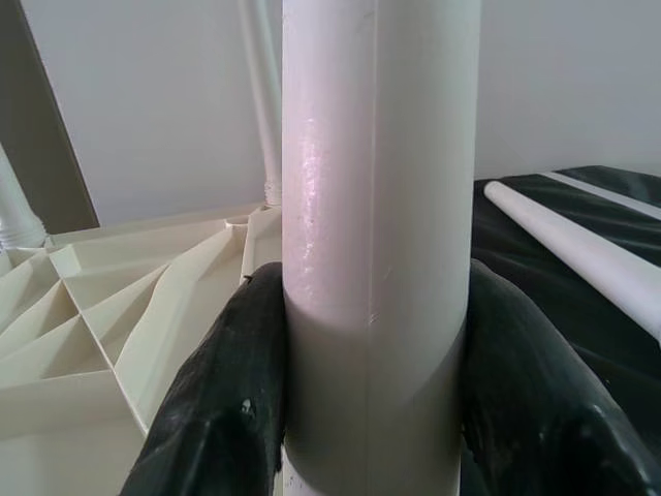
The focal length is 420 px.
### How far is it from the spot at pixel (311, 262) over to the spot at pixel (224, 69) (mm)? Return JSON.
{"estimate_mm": 563}

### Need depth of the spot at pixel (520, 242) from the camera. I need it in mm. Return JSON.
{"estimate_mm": 394}

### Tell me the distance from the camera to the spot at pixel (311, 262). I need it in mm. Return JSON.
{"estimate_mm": 68}

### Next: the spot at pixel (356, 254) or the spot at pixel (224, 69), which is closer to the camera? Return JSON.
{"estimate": "spot at pixel (356, 254)"}

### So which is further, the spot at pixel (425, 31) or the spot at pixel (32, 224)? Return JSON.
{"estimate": "spot at pixel (32, 224)"}

